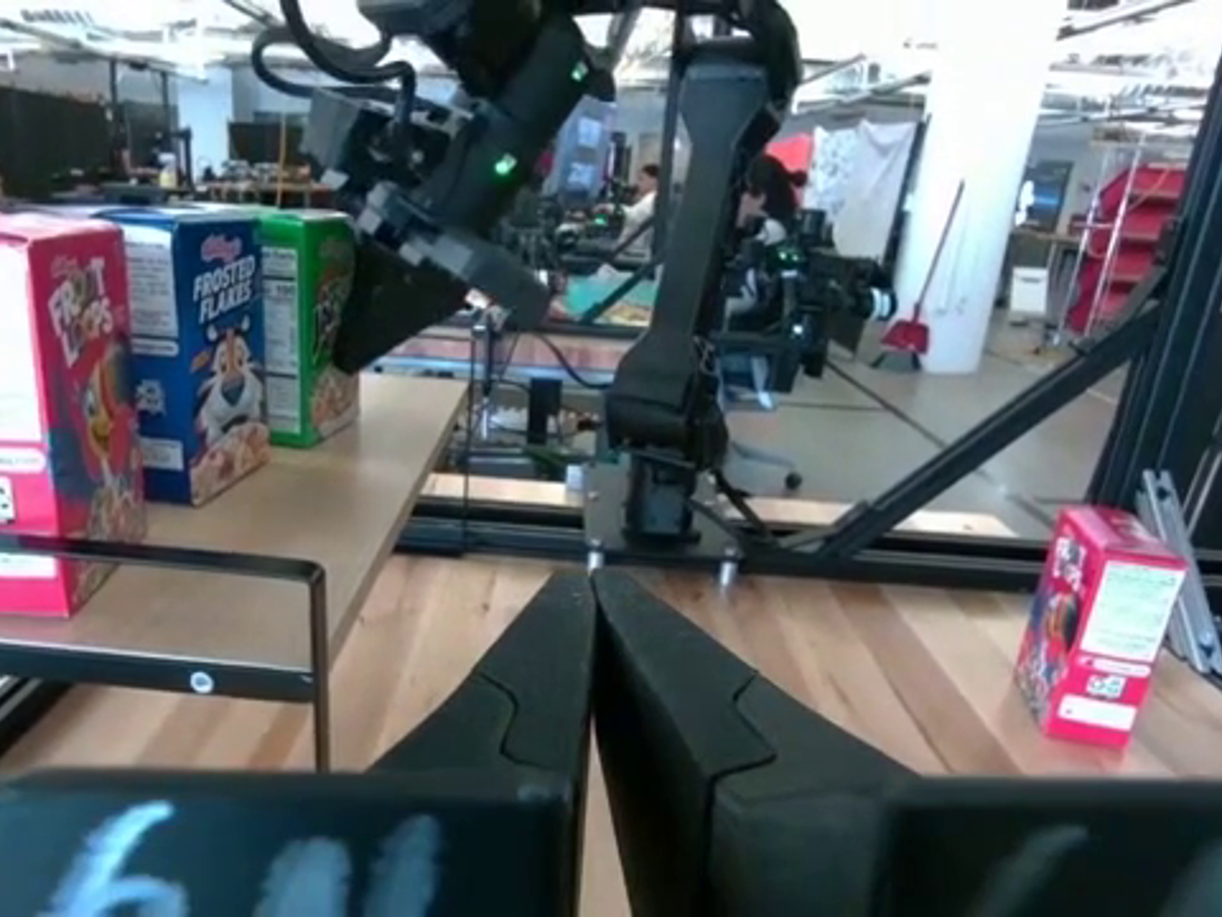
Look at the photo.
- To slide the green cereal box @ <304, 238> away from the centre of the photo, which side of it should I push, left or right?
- right
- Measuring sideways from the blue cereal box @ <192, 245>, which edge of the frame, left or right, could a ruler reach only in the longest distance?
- right
